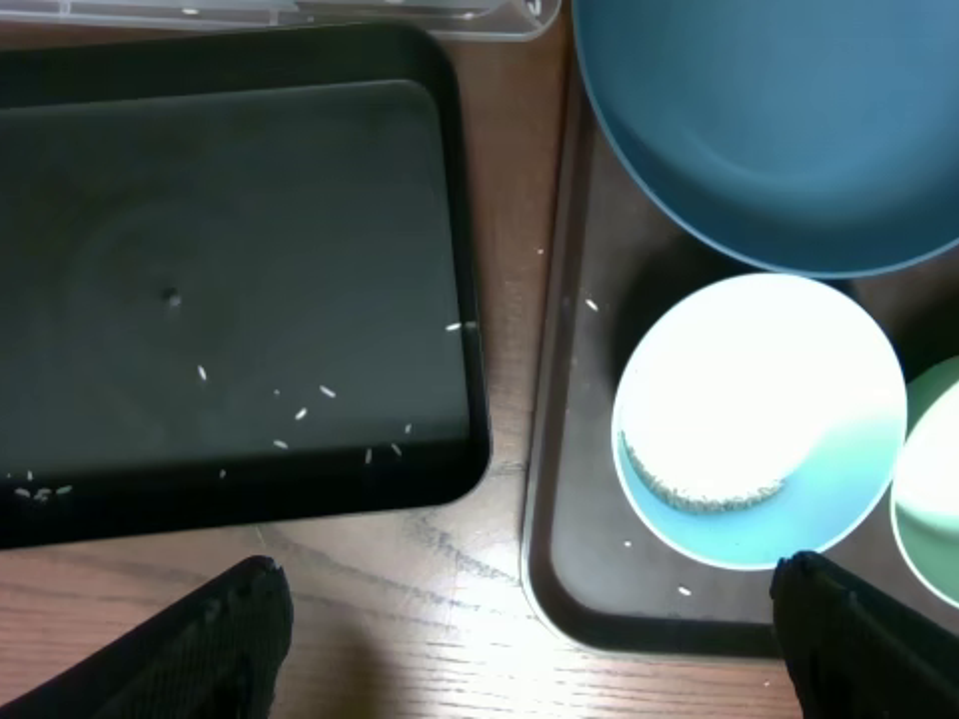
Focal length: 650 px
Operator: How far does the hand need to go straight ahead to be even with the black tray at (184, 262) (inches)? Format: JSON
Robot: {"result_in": 7.9}
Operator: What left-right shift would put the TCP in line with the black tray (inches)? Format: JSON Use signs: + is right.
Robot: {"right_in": -5.9}
